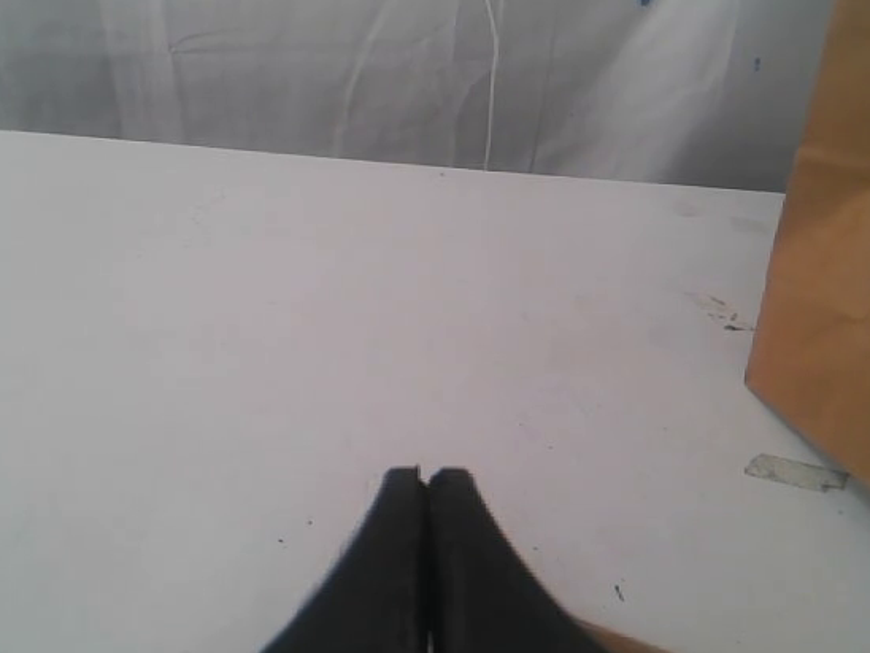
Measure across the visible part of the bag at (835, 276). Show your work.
True span ≈ 22.7 cm
Edge pixels: (835, 2), (835, 461)
Apparent span = 461 − 2 = 459 px
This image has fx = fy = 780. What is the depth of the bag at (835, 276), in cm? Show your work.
Depth = focal length × true span ÷ apparent span = 780 × 22.7 ÷ 459 = 38.6 cm
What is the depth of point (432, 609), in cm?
9.3
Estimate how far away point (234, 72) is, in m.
0.772
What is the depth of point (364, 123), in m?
0.798
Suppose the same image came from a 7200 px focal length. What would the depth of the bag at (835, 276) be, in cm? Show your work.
Depth = focal length × true span ÷ apparent span = 7200 × 22.7 ÷ 459 = 356.1 cm
